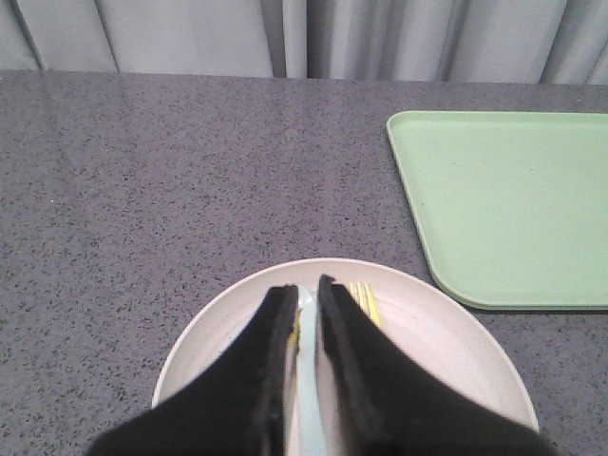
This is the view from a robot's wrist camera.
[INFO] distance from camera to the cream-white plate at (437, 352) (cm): 29.7
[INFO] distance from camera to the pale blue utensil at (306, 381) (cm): 13.6
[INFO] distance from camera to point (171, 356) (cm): 25.8
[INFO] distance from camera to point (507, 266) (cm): 35.6
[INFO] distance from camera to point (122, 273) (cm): 34.0
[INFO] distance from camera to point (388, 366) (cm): 7.9
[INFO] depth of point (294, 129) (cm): 50.1
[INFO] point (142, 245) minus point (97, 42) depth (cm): -20.0
